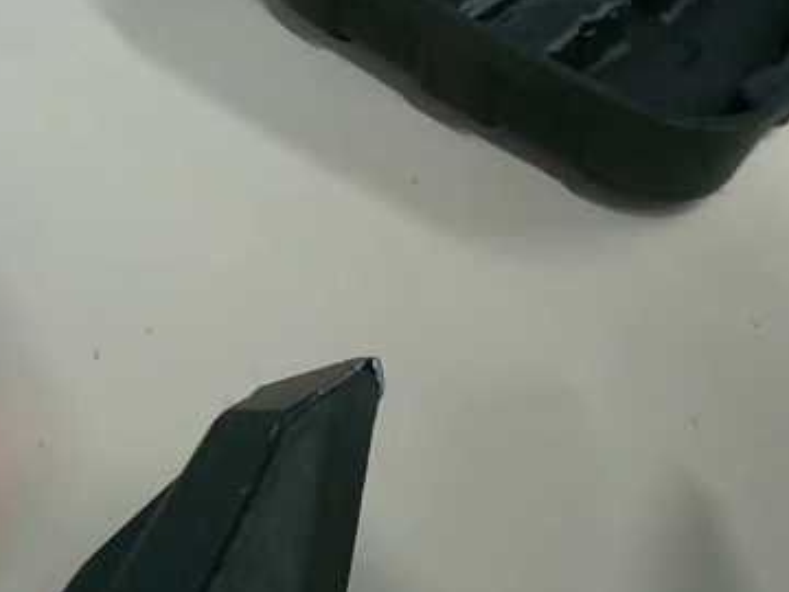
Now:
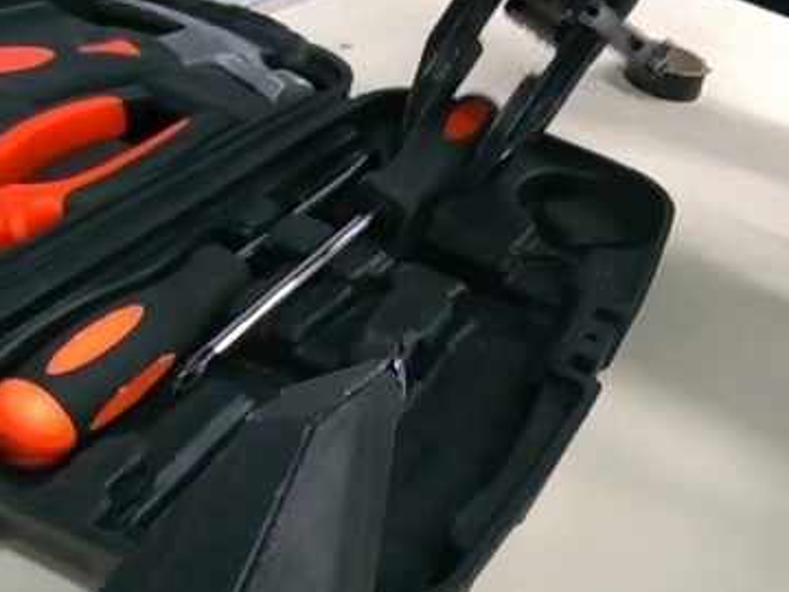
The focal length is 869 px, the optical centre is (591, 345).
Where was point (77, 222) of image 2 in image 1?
out of view
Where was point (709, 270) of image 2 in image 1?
out of view
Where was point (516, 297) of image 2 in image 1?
out of view
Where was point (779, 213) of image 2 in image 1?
out of view
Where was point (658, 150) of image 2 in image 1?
out of view
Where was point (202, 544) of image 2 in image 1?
on the gripper
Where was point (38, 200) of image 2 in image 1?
out of view
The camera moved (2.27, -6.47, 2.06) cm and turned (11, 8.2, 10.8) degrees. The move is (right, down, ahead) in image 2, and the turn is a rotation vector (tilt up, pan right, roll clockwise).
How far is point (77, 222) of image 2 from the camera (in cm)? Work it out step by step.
Same point in image 1: out of view, so can't triangulate
Depth: about 23.8 cm
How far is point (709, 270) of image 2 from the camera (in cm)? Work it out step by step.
Same point in image 1: out of view, so can't triangulate
Depth: about 37.2 cm
